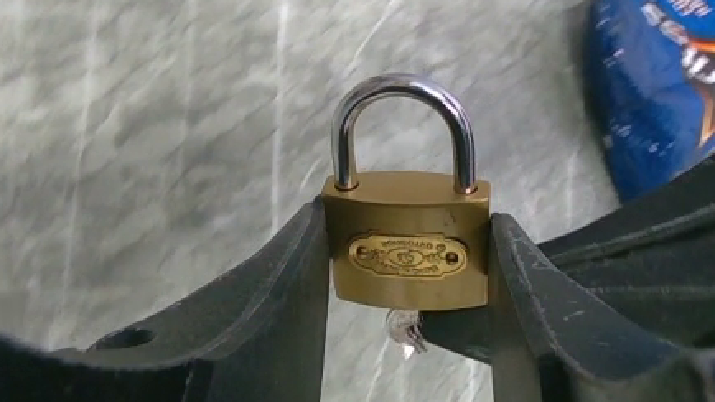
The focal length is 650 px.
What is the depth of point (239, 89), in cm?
26.2
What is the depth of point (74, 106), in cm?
21.9
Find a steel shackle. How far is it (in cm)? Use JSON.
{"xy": [414, 86], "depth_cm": 13.5}
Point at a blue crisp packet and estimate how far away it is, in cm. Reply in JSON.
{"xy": [687, 7], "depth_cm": 48.9}
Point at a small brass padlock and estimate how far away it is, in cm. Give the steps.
Position in the image: (406, 229)
Edge pixels: (402, 307), (409, 76)
Apparent size = √((409 − 402)² + (307 − 76)²) = 231 px
True size ≈ 5.3 cm
Depth = focal length × true size ÷ apparent size = 650 × 5.3 ÷ 231 = 14.9 cm
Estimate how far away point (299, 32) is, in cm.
28.3
